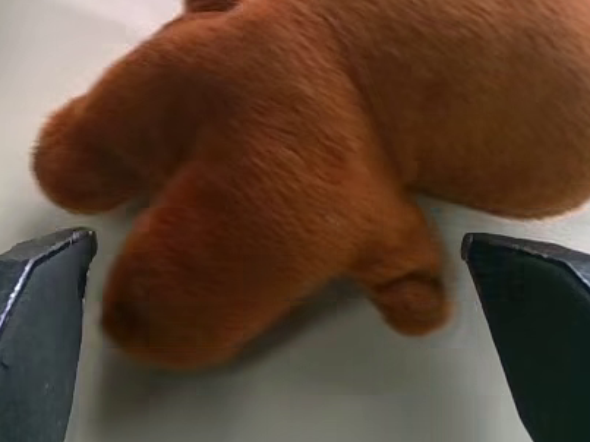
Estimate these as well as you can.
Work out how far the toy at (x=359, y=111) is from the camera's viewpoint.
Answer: 9.2 cm
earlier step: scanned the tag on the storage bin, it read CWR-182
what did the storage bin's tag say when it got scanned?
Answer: the storage bin's tag read CWR-182.
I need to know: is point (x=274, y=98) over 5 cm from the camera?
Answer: yes
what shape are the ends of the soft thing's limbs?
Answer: rounded and stubby
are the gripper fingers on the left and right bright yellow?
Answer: no, the gripper fingers are dark, close to black.
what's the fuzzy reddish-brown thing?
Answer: it looks like a plush toy.
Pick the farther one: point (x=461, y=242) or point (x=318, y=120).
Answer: point (x=461, y=242)
